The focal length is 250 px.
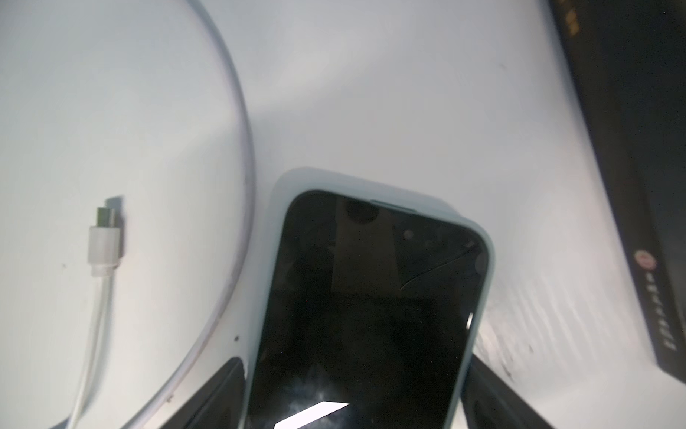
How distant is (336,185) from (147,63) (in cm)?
8.8

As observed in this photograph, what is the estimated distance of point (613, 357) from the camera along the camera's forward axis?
0.093 m

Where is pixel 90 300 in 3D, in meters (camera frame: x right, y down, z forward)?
(-0.108, 0.034, 0.106)

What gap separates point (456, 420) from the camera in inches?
3.81

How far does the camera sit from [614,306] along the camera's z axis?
9.2 cm

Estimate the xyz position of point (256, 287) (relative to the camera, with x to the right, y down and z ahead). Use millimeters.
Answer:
(-35, 28, 101)

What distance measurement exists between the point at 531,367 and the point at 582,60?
0.105m

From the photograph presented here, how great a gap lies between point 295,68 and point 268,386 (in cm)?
11.0

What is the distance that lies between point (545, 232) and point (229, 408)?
126 millimetres

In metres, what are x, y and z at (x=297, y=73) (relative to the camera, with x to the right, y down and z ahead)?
(-0.017, -0.050, 0.097)

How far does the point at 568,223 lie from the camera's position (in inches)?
3.64

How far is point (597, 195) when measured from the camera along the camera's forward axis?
0.300ft

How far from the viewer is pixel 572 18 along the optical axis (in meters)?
0.086

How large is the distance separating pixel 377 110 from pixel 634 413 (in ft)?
0.477

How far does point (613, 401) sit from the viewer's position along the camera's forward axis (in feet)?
0.307

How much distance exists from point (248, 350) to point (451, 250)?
8.8 centimetres

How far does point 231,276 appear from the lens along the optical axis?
0.334 ft

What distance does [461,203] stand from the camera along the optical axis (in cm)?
9.4
